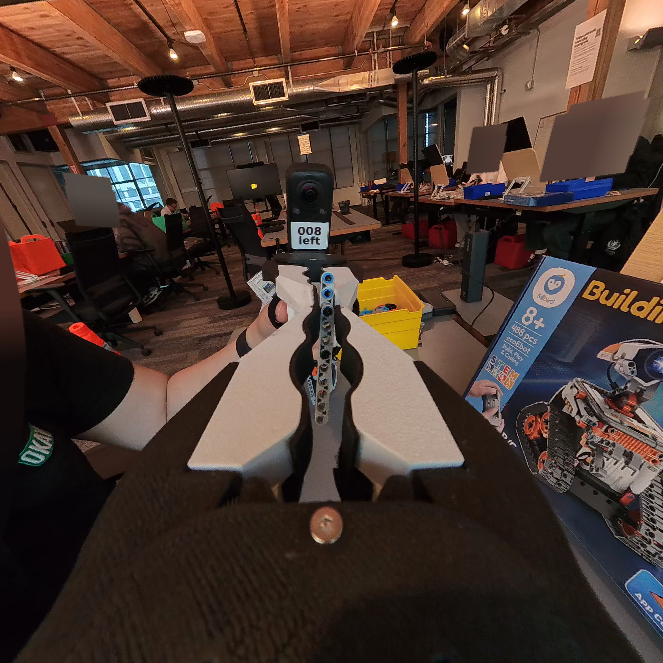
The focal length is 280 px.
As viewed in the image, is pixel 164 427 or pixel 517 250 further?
pixel 517 250

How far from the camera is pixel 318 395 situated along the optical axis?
0.506 ft

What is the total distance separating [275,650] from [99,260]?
2735 millimetres

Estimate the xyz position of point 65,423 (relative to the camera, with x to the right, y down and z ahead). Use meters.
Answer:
(-0.297, 0.103, 0.311)

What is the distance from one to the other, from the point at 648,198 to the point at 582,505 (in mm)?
2767

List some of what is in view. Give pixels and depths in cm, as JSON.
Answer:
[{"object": "long grey strip", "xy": [324, 358], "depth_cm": 15.0}]

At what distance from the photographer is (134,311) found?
2.968 meters

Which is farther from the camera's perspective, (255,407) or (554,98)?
(554,98)

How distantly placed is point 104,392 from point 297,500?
0.269 meters

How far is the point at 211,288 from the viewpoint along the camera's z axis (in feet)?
12.328

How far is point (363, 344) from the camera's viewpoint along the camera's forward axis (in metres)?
0.104

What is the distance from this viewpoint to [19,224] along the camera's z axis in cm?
499.9

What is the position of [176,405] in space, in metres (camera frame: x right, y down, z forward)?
(-0.222, 0.105, 0.398)

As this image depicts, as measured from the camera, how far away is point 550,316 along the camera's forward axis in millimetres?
308

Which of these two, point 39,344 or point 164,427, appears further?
point 39,344

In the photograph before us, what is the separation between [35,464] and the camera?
10.20 inches

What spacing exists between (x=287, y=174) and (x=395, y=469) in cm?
26.3

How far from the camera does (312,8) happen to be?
4312 millimetres
